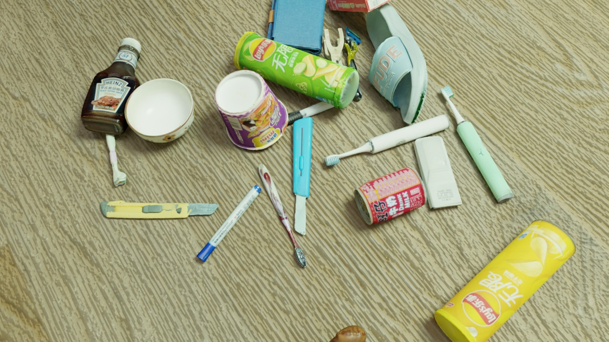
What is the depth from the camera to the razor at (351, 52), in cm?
79.8
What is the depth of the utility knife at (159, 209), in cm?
70.7
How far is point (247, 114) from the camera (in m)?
0.67
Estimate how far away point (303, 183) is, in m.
0.71
